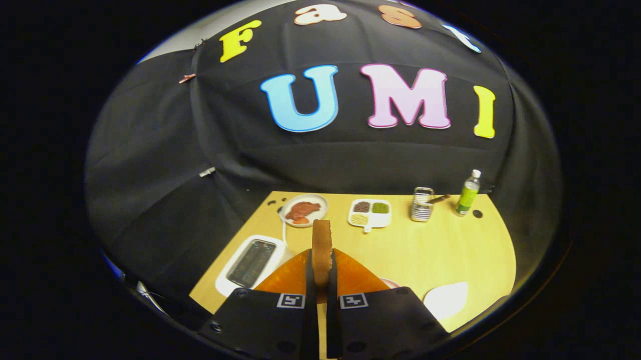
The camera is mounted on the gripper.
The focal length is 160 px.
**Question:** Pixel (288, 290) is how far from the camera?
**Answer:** I'd estimate 0.078 meters.

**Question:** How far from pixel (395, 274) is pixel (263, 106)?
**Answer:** roughly 0.873 meters

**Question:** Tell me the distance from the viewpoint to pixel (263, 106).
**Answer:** 0.612 meters.

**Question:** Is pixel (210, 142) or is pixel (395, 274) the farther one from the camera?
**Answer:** That would be pixel (210, 142).

